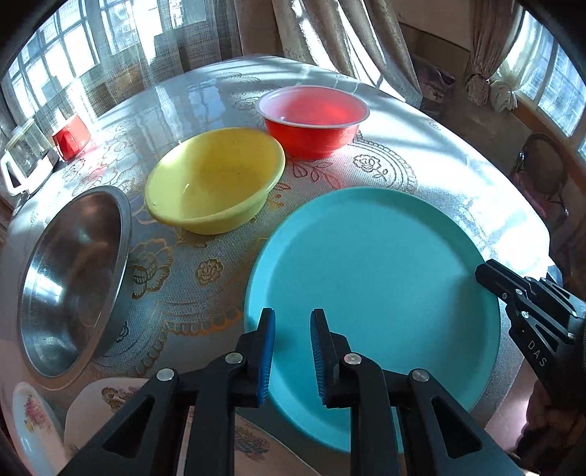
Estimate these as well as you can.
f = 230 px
Looking through the camera, point (456, 130) is about 133.2 cm away.
Looking at point (243, 258) and point (152, 160), the one further back is point (152, 160).
Taking depth into account, point (243, 258) and point (319, 242) are 5.7 cm apart.
Measured from the camera, point (319, 242) is 16.5 cm away.
The camera sees point (253, 210) at a depth of 15.9 cm.
Seen from the camera, point (327, 353) lies at a depth of 8.2 cm.
